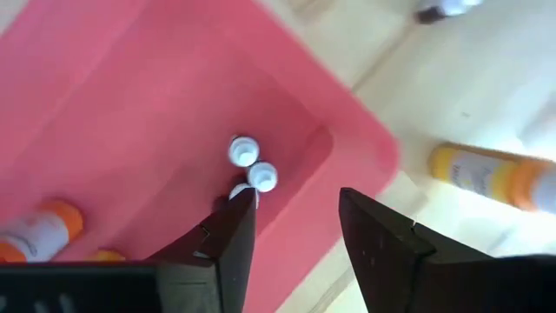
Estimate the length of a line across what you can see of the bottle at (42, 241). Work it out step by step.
Real size ≈ 3.0 cm
Edge pixels: (27, 216), (52, 257)
Apparent size = √((52 − 27)² + (257 − 216)²) = 48 px
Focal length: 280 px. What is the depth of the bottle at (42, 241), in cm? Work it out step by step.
Depth = focal length × real size ÷ apparent size = 280 × 3.0 ÷ 48 = 17.5 cm
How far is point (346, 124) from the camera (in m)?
0.22
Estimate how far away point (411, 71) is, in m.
0.22
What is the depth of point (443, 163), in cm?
22.7
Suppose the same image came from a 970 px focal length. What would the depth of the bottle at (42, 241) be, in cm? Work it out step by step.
Depth = focal length × real size ÷ apparent size = 970 × 3.0 ÷ 48 = 60.6 cm
